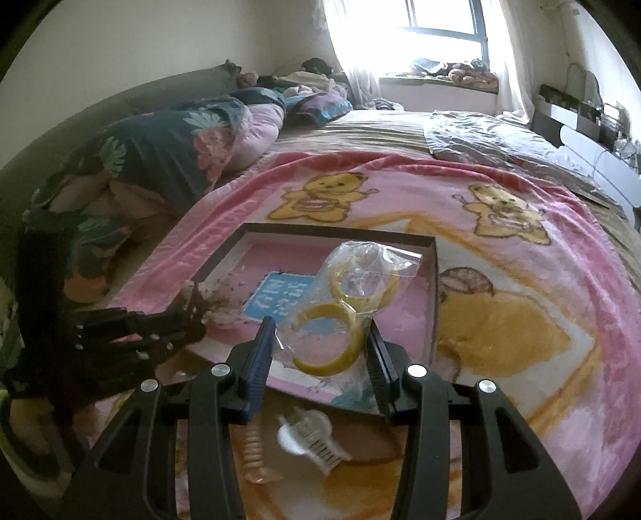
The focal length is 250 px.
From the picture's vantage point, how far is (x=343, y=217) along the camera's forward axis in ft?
1.385

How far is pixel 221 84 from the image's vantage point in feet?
4.702

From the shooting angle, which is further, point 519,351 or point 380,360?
point 519,351

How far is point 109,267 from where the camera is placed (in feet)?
1.442

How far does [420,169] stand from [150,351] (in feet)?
1.960

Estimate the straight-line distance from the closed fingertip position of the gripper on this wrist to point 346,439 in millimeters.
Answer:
125

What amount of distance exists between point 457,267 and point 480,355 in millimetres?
131

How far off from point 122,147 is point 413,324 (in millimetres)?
617

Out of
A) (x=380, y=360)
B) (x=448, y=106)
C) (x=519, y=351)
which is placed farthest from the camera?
(x=448, y=106)

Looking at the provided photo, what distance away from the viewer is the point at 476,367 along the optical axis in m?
0.192

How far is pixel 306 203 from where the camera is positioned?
48.7cm

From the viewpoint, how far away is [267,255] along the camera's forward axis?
14.89 inches

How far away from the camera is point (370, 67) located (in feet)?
6.182

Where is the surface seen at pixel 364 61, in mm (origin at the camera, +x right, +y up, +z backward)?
(474, 2059, -1845)

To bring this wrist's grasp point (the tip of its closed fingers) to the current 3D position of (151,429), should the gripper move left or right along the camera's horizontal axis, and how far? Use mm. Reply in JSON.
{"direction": "left", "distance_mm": 48}

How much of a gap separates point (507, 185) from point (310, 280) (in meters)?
0.516

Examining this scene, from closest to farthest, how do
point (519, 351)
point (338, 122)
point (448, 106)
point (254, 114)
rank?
point (519, 351)
point (254, 114)
point (338, 122)
point (448, 106)

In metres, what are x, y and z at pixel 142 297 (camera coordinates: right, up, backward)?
(-0.320, -0.063, -0.362)

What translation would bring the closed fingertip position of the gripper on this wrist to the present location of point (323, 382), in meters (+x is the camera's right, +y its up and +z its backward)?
(0.004, -0.077, -0.085)

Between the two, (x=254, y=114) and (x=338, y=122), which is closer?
(x=254, y=114)

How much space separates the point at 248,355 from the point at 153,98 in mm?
1728

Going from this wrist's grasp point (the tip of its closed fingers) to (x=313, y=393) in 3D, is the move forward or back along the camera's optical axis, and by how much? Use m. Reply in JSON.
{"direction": "forward", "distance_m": 0.079}

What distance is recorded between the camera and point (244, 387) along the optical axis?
0.073m

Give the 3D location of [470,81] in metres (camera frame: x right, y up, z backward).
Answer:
(1.553, 1.840, -1.609)

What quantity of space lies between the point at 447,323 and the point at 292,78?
239.6 centimetres

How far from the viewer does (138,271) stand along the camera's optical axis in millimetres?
413

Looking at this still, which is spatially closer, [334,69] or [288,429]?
[288,429]
